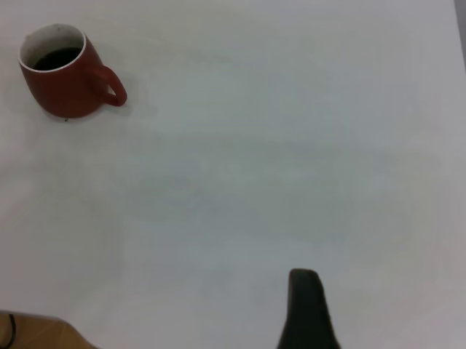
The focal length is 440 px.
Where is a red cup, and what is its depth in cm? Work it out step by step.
Location: (70, 91)
Endpoints: (36, 100), (97, 53)
Size in pixels = sqrt((97 - 36)^2 + (100 - 53)^2) = 77 px
Actual size ≈ 9.7 cm
Depth = focal length * actual size / size in pixels = 440 * 9.7 / 77 = 55.4 cm
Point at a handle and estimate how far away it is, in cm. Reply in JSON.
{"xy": [103, 72], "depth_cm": 53.4}
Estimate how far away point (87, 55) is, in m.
0.523
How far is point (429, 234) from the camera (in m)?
0.492
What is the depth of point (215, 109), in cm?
57.8
